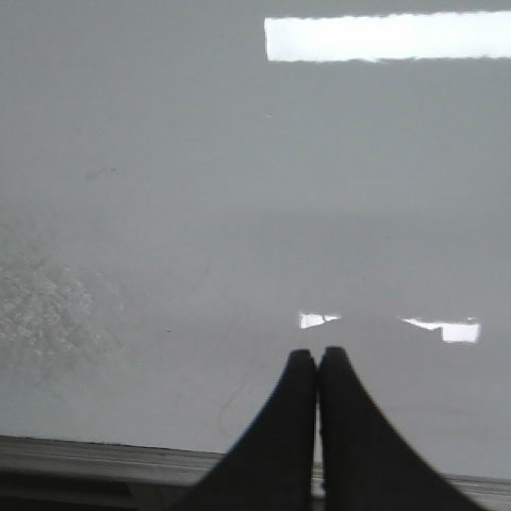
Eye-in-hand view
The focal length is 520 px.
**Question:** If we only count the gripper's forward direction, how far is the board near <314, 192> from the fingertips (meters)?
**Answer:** Looks like 0.199 m.

